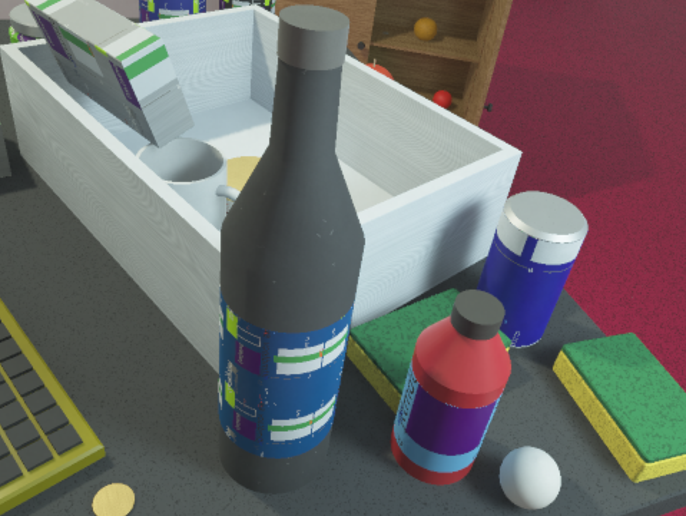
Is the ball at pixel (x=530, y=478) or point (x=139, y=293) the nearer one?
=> the ball at pixel (x=530, y=478)
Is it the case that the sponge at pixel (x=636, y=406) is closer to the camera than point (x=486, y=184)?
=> yes
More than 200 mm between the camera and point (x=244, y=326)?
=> yes
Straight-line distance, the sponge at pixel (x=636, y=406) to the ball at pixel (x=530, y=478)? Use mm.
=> roughly 122 mm
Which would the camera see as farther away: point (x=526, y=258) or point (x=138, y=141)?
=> point (x=138, y=141)
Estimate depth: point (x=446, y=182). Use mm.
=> roughly 535 mm
